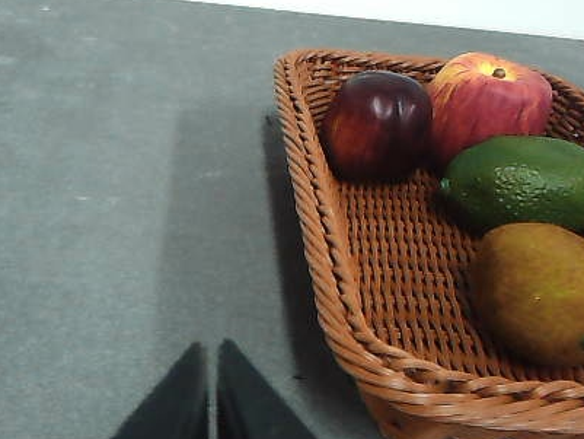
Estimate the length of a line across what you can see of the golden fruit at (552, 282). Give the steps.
True size ~ 5.9 cm
Edge pixels: (552, 225), (552, 365)
Size in pixels = 365 - 225 = 140 px
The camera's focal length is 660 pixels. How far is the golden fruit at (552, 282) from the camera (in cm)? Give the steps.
Distance = focal length * true size / size in pixels = 660 * 5.9 / 140 = 27.8 cm
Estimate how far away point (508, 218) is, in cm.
33.1
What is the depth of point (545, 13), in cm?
71.5
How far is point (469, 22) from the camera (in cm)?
71.9
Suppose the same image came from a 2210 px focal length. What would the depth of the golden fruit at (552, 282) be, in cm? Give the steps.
Distance = focal length * true size / size in pixels = 2210 * 5.9 / 140 = 93.1 cm
